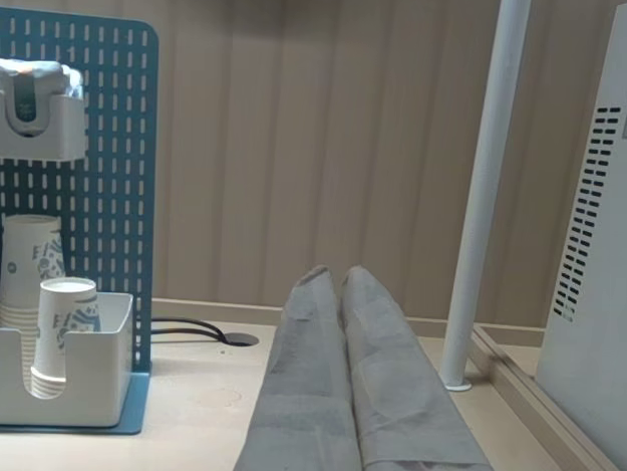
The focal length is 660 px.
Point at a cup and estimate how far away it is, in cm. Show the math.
Position in the image: (33, 231)
Edges: (30, 310), (35, 215)
Span in the image = √((35 - 30)² + (310 - 215)²) = 95 px
True span ≈ 9.5 cm
Depth = focal length · true span / span in the image = 660 · 9.5 / 95 = 66.0 cm
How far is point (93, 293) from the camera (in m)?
0.64
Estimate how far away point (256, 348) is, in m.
0.92
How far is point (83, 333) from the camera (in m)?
0.62
